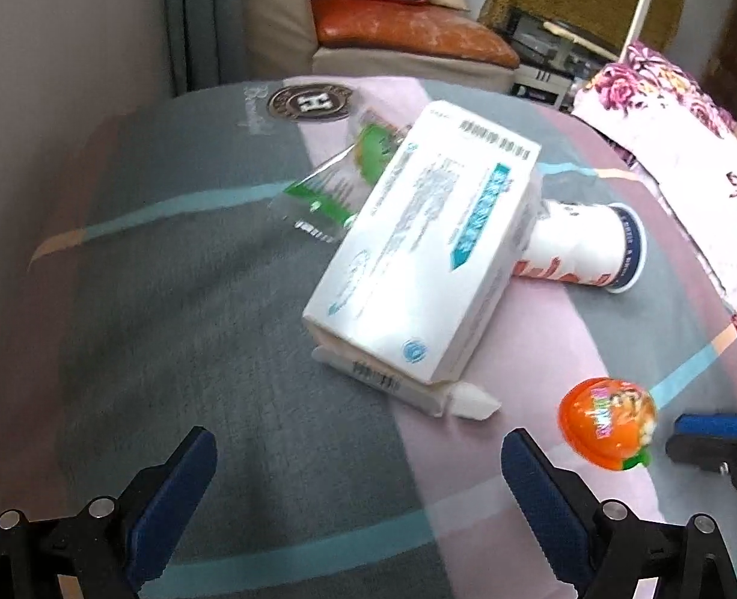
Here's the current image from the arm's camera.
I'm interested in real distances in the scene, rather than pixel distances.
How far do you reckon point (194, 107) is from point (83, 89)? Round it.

10 inches

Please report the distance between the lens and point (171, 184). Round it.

8 inches

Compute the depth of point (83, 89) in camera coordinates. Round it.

12 inches

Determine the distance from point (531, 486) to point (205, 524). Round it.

5 inches

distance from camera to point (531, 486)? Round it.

3 inches

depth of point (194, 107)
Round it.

11 inches

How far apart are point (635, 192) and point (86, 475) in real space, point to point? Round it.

20 inches

